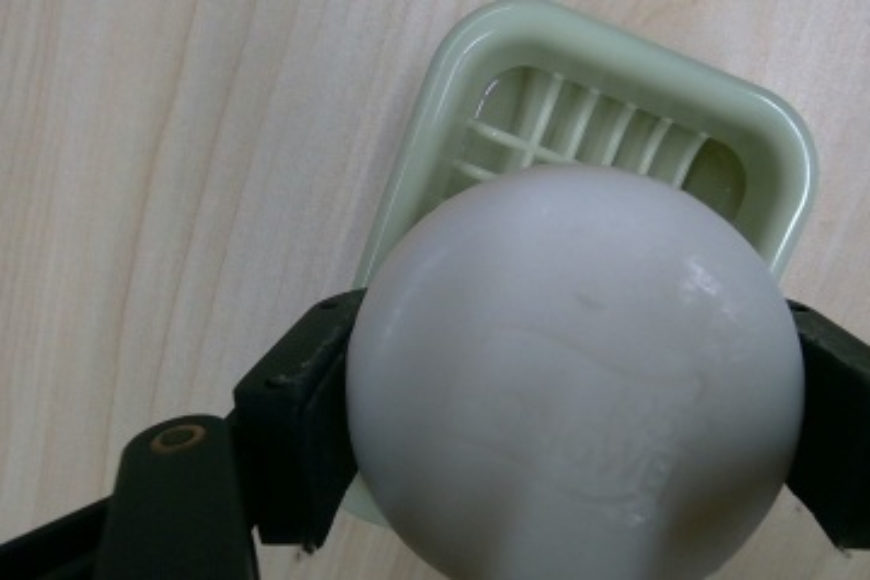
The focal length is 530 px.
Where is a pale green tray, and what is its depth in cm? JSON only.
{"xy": [791, 155], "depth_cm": 10.8}
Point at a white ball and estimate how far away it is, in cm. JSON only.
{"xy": [576, 373], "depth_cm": 6.6}
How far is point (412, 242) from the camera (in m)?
0.071
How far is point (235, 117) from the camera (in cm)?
13.9
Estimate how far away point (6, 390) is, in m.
0.156
